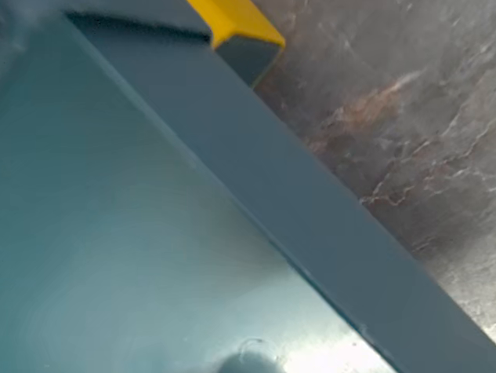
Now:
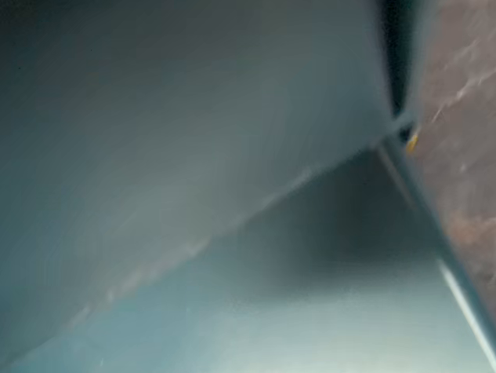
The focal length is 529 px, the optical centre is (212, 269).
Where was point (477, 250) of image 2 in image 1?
[381, 125]
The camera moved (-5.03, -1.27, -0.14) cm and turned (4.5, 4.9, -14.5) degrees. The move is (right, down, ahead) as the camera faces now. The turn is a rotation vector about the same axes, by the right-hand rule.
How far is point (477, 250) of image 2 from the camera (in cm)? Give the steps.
In image 1: (381, 125)
Lens distortion: small, but non-square pixels can throw off triangulation
Depth ≈ 21.2 cm
